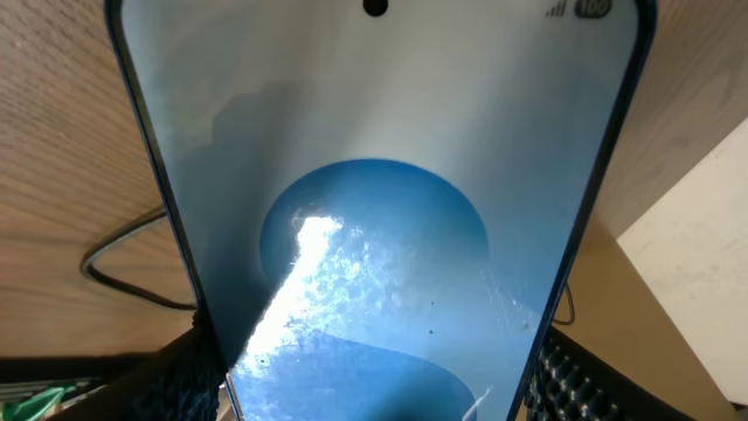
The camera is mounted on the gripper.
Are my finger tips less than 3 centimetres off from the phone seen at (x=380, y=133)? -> No
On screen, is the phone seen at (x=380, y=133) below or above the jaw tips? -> Above
